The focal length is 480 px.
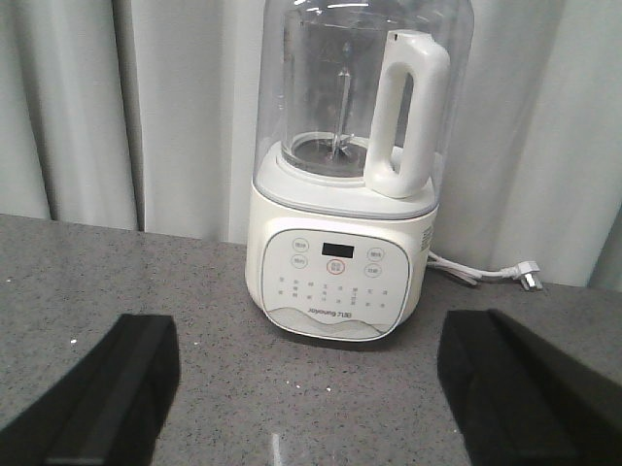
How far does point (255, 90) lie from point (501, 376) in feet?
1.816

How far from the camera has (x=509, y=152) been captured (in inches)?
24.24

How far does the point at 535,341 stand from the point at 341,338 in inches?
17.12

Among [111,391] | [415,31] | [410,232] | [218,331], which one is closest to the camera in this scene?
[111,391]

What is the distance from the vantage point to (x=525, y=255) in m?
0.668

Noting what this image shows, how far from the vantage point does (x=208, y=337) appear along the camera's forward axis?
53.4cm

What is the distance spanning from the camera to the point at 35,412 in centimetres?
7.6

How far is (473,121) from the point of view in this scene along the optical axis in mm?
592

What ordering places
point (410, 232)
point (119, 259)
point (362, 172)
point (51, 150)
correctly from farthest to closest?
point (51, 150)
point (119, 259)
point (362, 172)
point (410, 232)

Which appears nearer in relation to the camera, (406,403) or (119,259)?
(406,403)

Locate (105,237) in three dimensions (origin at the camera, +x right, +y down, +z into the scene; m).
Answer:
(-0.294, 0.028, 0.691)

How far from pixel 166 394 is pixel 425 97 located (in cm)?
37.9

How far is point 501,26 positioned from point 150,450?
57.4 centimetres

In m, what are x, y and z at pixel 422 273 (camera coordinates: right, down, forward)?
(0.119, 0.059, 0.516)

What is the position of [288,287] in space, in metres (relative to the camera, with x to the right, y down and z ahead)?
(-0.024, 0.072, 0.493)

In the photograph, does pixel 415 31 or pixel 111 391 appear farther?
pixel 415 31

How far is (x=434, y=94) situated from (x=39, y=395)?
448mm

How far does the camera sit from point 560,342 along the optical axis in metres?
0.573

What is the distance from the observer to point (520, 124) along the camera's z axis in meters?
0.601

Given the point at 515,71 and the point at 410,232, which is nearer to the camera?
the point at 410,232

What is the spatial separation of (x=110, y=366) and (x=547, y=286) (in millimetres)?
689

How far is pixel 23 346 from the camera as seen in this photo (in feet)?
1.654

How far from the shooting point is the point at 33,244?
26.10 inches
